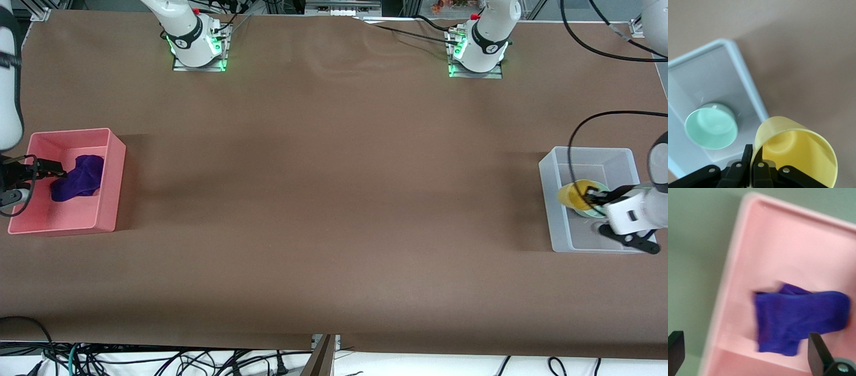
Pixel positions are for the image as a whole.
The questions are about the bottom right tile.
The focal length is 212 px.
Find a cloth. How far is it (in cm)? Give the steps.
Pixel: (802, 316)
Opposite edges: (756, 315), (844, 328)
Apparent size = √((844 − 756)² + (328 − 315)²) = 89 px
Physical size ≈ 16.8 cm
Distance from the camera = focal length × physical size / apparent size = 212 × 16.8 / 89 = 40.0 cm
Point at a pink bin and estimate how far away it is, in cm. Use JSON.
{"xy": [729, 287], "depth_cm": 29.3}
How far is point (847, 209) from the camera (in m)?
0.338
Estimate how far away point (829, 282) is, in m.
0.378
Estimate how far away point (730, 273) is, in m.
0.282
